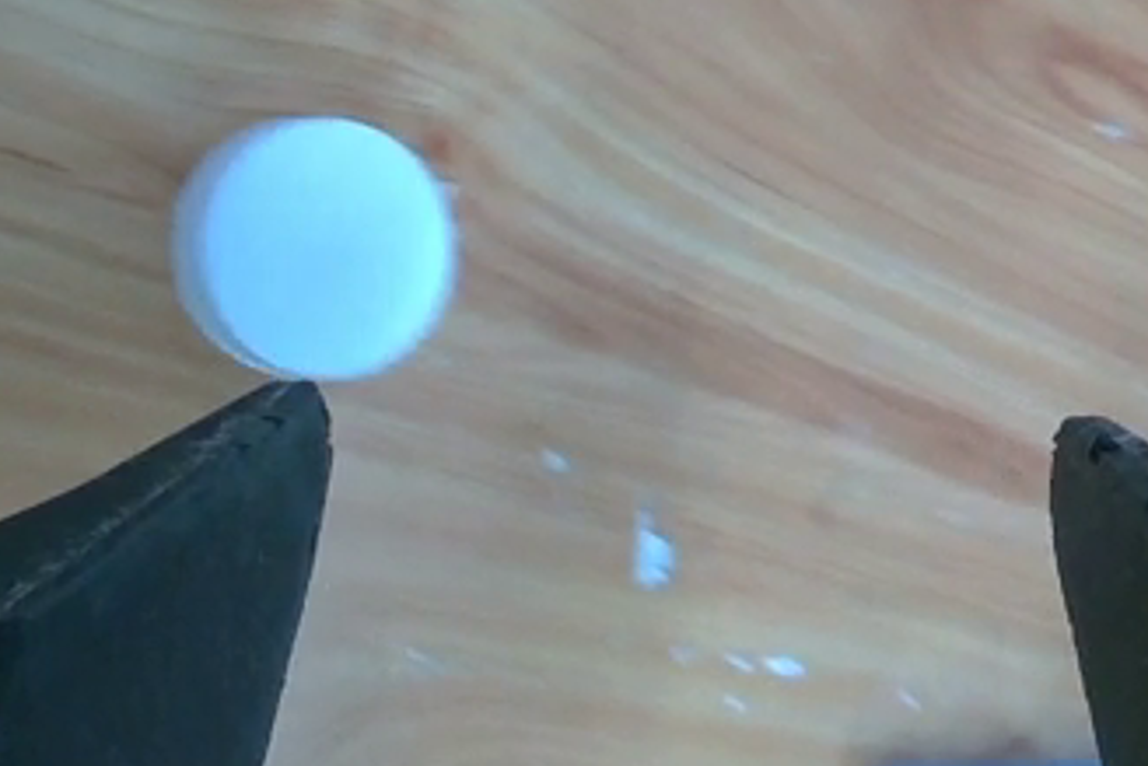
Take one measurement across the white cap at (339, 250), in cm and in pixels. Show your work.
Physical size ≈ 4.2 cm
Edge pixels: (173, 250), (456, 250)
Size in pixels = 456 - 173 = 283 px
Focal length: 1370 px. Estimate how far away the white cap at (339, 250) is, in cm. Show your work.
Depth = focal length × physical size / size in pixels = 1370 × 4.2 / 283 = 20.3 cm
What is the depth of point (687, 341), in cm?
25.7
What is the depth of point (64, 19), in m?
0.191
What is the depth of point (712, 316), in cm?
26.0
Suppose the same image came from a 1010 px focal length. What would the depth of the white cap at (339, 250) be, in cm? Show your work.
Depth = focal length × physical size / size in pixels = 1010 × 4.2 / 283 = 15.0 cm
